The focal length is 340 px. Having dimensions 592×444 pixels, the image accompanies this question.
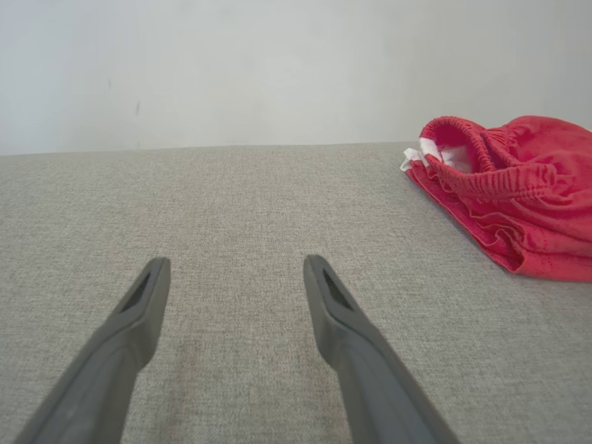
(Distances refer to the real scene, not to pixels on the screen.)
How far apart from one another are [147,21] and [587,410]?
0.549m

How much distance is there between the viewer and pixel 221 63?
0.474 m

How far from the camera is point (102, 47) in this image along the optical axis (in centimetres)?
44.3

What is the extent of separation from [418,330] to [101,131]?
530mm

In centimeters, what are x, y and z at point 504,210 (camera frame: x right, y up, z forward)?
(11.1, 0.5, 19.7)

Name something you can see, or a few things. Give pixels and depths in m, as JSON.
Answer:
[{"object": "elastic waistband", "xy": [548, 197], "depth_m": 0.179}]

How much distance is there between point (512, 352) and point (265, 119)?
0.445m

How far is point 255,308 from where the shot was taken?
6.08 inches

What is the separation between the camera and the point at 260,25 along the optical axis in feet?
1.503

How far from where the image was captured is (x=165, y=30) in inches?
17.53

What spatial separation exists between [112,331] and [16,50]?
56.4 cm

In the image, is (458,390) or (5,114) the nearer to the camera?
(458,390)

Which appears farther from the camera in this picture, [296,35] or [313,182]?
[296,35]

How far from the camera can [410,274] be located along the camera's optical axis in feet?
0.605

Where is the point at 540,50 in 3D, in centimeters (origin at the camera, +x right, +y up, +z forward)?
(32.8, 23.0, 51.0)

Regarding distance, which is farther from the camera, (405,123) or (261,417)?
(405,123)

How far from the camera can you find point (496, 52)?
1.661ft

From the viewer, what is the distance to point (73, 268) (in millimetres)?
164
